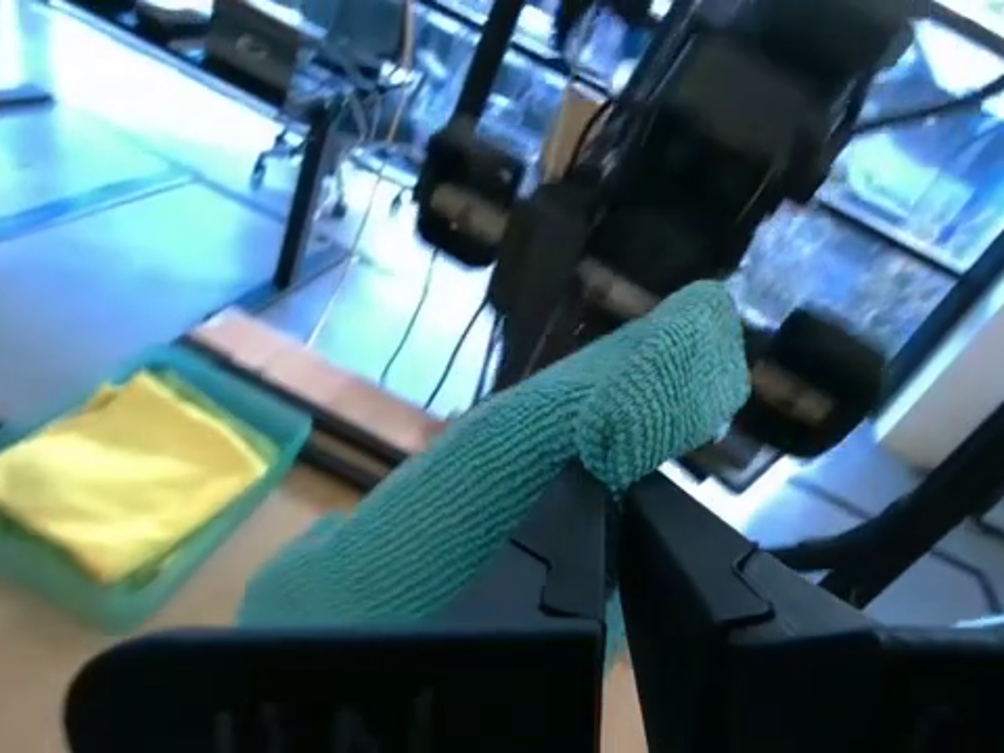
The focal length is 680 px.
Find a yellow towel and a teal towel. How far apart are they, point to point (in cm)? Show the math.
Yellow towel: at (130, 471), depth ≈ 54.2 cm
Teal towel: at (641, 396), depth ≈ 10.3 cm
Difference across the image ≈ 36.0 cm
Depth difference = 54.2 - 10.3 = 43.9 cm
Straight-line distance = √(difference across the image² + depth difference²) = √(36.0² + 43.9²) = 56.8 cm
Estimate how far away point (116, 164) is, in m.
2.564
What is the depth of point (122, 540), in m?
0.493
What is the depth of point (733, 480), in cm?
94.2
